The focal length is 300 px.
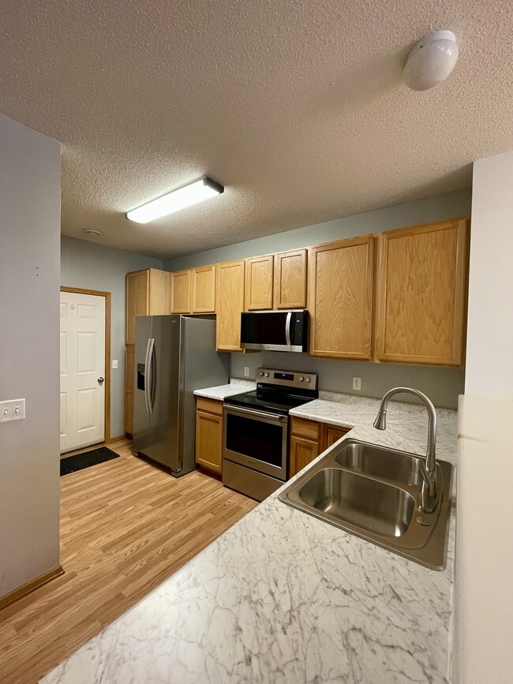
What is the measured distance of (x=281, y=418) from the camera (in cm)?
248

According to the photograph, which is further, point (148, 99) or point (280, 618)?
point (148, 99)

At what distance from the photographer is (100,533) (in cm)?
222

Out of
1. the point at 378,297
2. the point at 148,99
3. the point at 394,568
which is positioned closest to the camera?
the point at 394,568

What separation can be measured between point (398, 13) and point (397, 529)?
1.91 meters

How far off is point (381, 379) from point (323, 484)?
150 centimetres

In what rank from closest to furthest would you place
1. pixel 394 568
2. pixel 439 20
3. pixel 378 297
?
1. pixel 394 568
2. pixel 439 20
3. pixel 378 297

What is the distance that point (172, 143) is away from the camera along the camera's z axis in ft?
5.53

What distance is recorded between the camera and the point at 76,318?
359 cm

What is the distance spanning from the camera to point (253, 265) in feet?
9.89

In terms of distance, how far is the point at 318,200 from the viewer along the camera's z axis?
7.93 ft

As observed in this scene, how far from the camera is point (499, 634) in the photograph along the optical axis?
214mm

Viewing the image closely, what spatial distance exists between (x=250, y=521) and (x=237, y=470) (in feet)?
6.51

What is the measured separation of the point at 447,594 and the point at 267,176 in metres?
2.23

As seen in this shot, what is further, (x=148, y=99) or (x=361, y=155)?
(x=361, y=155)

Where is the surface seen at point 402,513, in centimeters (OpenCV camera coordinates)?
(60, 70, 121)

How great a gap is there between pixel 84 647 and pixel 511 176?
2.63 metres

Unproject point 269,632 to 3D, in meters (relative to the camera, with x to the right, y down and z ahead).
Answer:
(0.03, 0.59, 0.59)

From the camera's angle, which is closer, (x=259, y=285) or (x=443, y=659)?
(x=443, y=659)

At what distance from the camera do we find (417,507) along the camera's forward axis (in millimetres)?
1107

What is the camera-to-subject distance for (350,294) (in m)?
2.41

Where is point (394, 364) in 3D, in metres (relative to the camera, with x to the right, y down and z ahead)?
(1.18, 0.20, 2.52)

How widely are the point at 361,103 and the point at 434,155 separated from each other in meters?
0.69
